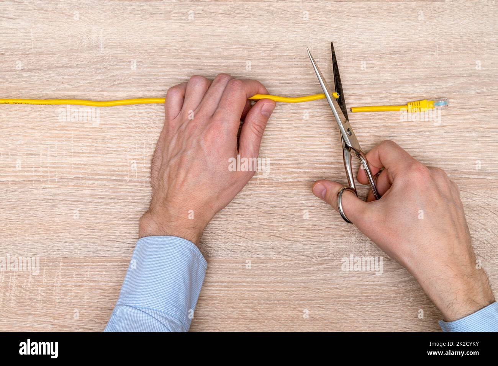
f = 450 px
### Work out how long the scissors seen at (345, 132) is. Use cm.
19.2

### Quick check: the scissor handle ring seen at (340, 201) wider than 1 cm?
yes

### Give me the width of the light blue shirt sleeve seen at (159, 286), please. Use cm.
11.0

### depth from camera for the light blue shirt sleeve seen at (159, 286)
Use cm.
46.3

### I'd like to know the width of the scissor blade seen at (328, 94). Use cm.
1.3

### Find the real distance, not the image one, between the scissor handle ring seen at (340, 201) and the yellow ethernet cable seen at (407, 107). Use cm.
13.7

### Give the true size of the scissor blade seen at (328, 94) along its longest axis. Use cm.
9.0

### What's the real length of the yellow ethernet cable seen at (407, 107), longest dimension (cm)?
10.9

